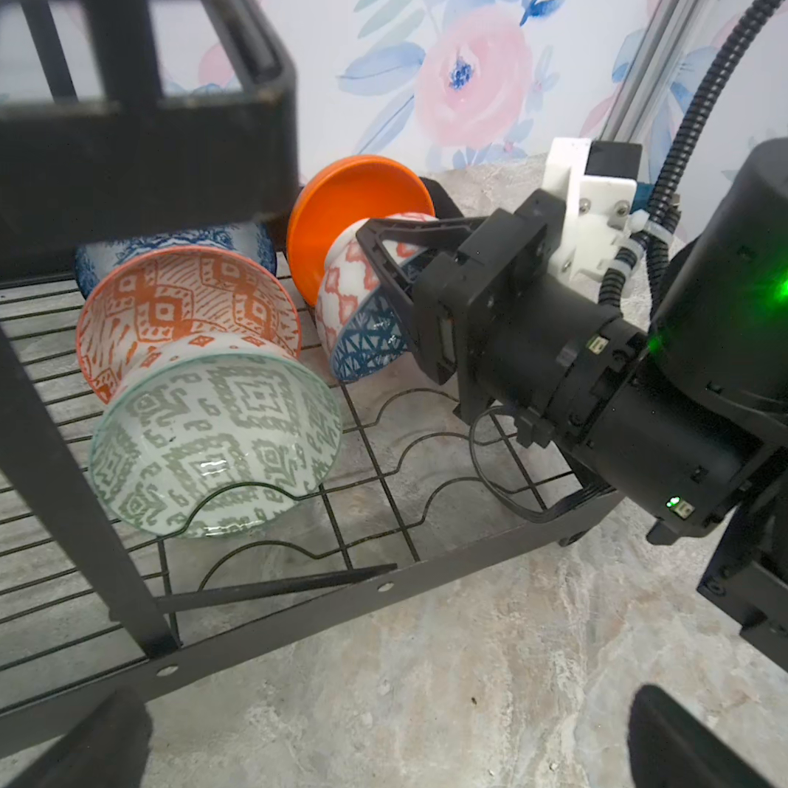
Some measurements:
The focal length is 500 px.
1. How much farther forward along the gripper's pointing direction is the plain orange bowl at (350, 196) than the fingertips? Report lengths in m. Just the number.
0.312
2. Should the hand be moved left or right to match up with the plain orange bowl at (350, 196)?
left
3. How far forward of the tool tip is the dark blue geometric bowl at (358, 341), along the tool axis? Report lengths in m. Just the number.
0.223
